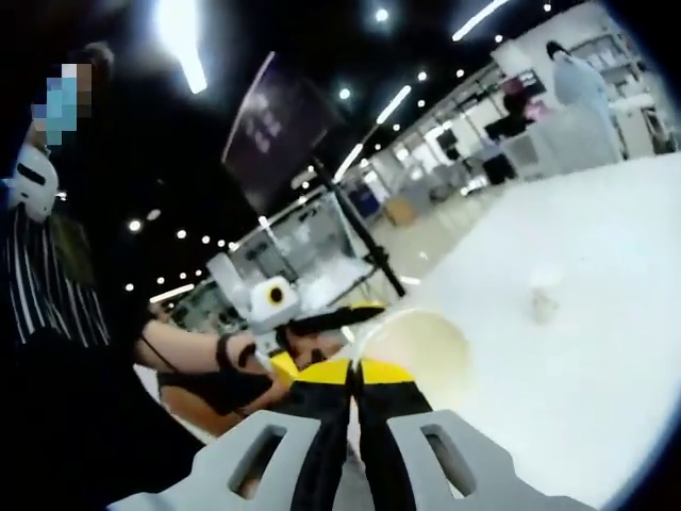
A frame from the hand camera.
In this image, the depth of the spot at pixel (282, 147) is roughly 622 mm.
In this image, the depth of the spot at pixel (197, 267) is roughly 5155 mm.
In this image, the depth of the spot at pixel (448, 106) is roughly 4368 mm.
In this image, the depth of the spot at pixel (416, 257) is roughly 3488 mm.
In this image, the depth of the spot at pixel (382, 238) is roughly 5758 mm.
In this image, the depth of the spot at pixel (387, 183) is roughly 5641 mm.
